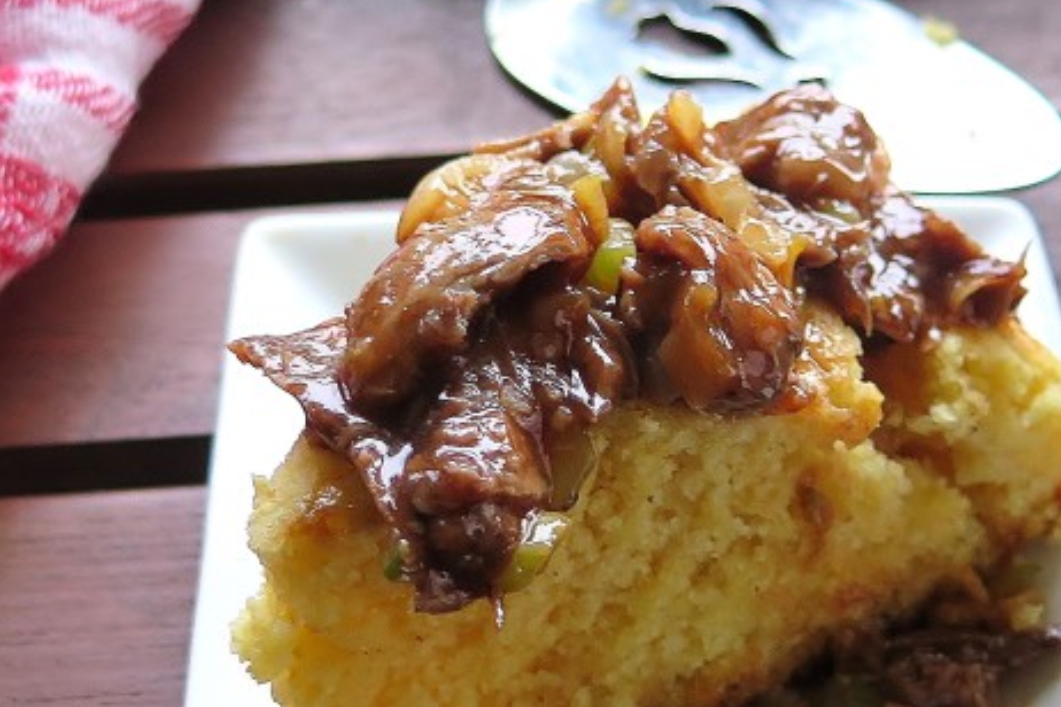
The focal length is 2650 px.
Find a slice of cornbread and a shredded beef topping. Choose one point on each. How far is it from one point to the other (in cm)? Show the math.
Slice of cornbread: pixel (630, 496), depth ≈ 34.5 cm
Shredded beef topping: pixel (607, 311), depth ≈ 34.1 cm
Offset across the image ≈ 2.5 cm
Depth offset = 34.5 - 34.1 = 0.4 cm
Total distance = sqrt(offset across the image^2 + depth offset^2) = sqrt(2.5^2 + 0.4^2) = 2.5 cm
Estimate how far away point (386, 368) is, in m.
0.328
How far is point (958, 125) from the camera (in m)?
0.434
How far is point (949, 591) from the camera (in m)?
0.371
